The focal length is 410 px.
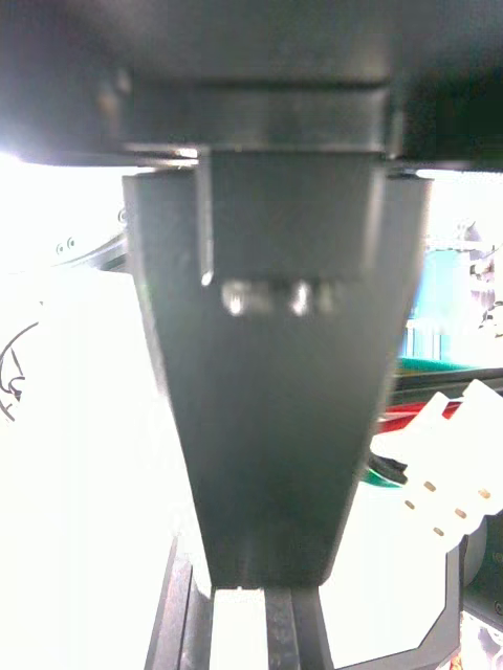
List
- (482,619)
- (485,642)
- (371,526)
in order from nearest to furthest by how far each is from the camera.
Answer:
(371,526) → (482,619) → (485,642)

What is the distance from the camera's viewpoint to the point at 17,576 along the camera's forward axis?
18.2 centimetres

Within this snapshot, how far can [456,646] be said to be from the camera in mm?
240

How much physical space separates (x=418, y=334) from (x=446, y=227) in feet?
2.912

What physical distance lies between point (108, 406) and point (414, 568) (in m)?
0.195

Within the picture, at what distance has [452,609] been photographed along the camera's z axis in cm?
24.1

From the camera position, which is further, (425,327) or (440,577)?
(425,327)

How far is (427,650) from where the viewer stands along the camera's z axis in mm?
232

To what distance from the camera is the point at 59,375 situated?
21.1cm

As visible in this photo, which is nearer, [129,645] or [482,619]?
[129,645]

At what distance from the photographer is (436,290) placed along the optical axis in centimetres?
243.8

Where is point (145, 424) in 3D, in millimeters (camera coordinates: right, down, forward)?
(-49, 43, 199)

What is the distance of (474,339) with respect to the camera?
2167 millimetres

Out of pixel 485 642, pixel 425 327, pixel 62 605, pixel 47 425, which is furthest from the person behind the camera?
pixel 425 327

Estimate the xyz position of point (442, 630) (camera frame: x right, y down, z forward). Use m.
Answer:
(0.115, 0.172, 0.237)

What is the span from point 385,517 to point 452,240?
9.342 ft

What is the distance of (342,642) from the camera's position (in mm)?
212

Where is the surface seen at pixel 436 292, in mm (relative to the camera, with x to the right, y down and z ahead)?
(1132, -260, 2435)

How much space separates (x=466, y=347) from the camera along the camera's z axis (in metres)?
2.200

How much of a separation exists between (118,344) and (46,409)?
0.050 meters

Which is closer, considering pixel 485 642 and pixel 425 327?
pixel 485 642

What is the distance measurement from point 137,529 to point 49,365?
0.312 ft
